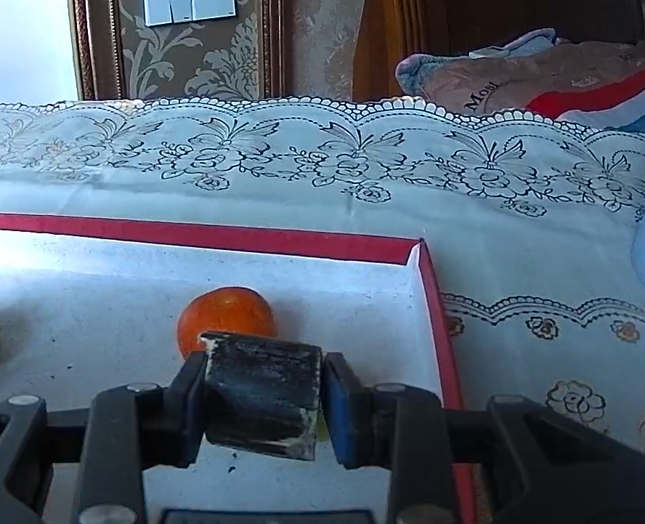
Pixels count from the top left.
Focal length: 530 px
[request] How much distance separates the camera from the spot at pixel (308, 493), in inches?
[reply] 7.6
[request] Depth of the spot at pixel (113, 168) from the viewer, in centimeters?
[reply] 43.8
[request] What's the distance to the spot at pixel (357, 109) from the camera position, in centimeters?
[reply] 55.2
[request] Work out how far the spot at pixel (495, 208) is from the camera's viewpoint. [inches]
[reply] 15.7
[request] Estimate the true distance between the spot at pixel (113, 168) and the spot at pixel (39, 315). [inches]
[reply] 8.1
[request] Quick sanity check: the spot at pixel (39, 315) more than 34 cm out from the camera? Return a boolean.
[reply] False
